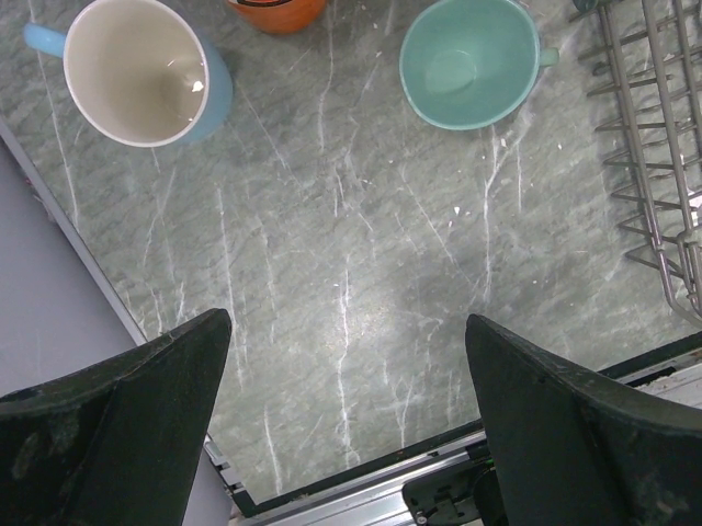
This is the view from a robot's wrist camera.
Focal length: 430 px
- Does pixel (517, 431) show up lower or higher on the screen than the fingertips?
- Lower.
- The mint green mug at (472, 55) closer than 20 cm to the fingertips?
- Nope.
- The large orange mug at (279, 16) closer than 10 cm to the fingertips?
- Nope.
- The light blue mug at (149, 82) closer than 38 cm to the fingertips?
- Yep.
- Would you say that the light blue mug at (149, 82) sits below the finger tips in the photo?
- Nope.
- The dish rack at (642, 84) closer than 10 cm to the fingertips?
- Nope.
